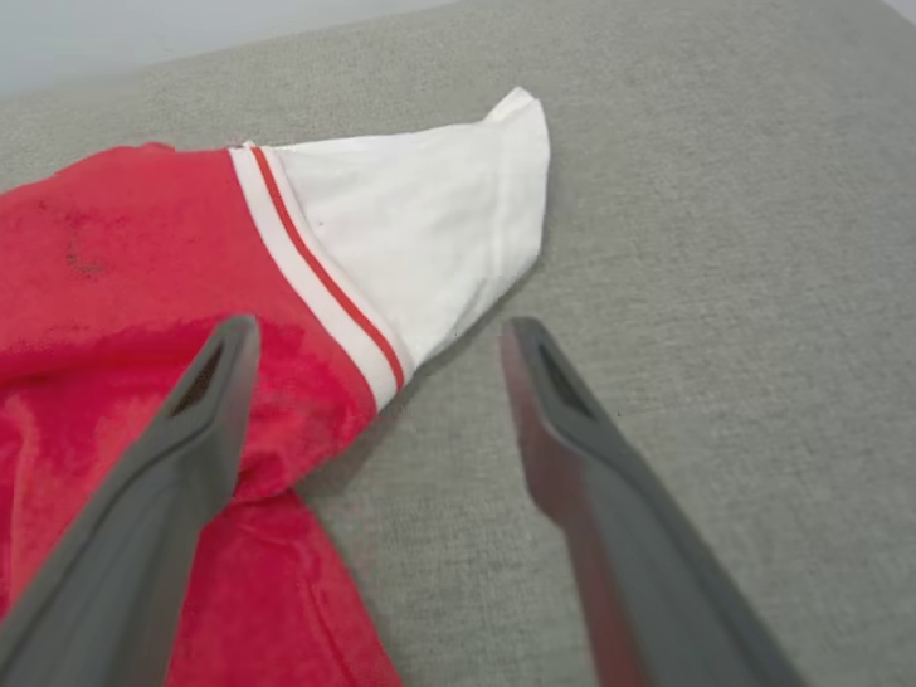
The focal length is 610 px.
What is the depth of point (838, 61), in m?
0.28
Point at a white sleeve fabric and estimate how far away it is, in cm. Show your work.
Position in the image: (418, 200)
Opposite edges: (332, 259), (544, 207)
Apparent size = √((544 - 332)² + (259 - 207)²) = 218 px
True size ≈ 7.6 cm
Depth = focal length × true size / apparent size = 610 × 7.6 / 218 = 21.3 cm
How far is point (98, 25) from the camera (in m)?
0.52
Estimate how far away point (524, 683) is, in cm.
14.3
